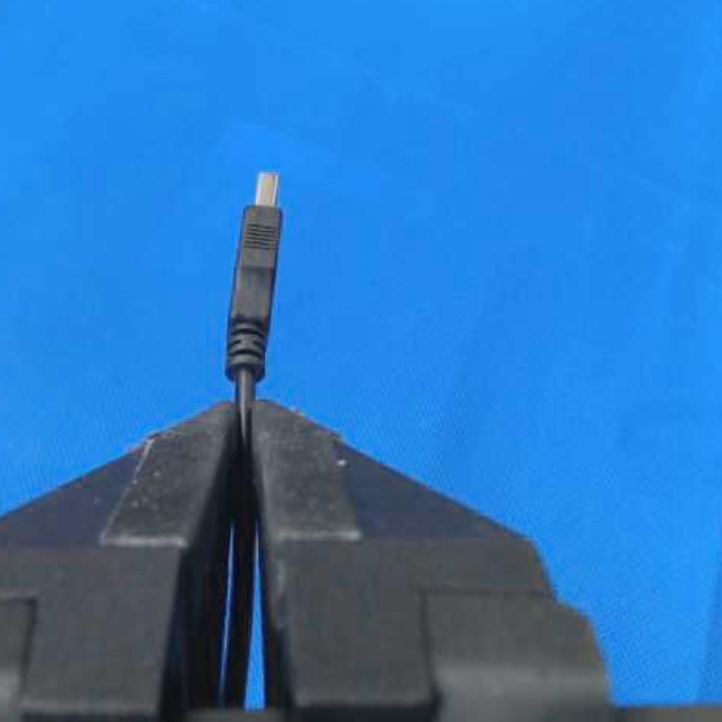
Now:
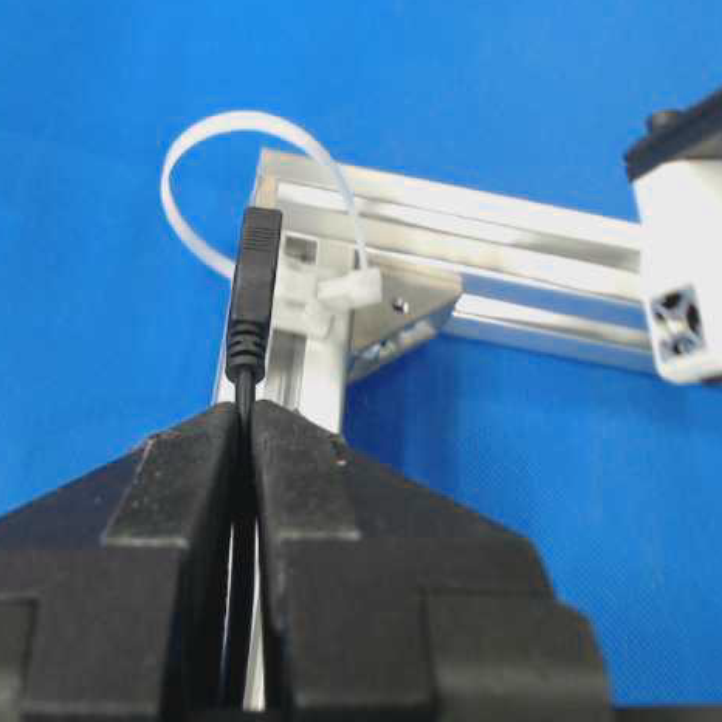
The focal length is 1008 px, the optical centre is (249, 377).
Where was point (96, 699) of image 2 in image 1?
on the gripper
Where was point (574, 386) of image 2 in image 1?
out of view
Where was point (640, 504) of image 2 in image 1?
out of view
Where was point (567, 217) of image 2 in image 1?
out of view
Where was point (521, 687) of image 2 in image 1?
on the gripper
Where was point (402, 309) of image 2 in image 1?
out of view
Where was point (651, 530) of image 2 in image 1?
out of view
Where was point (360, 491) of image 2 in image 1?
on the gripper
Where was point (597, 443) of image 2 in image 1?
out of view
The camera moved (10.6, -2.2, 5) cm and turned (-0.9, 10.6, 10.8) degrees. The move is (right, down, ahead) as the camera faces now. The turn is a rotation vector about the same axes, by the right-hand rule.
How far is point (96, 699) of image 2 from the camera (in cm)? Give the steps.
Same point in image 1: it moves with the camera, so can't triangulate
Depth ≈ 7.9 cm
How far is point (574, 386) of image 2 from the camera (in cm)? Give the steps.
Same point in image 1: out of view, so can't triangulate
Depth ≈ 28.5 cm
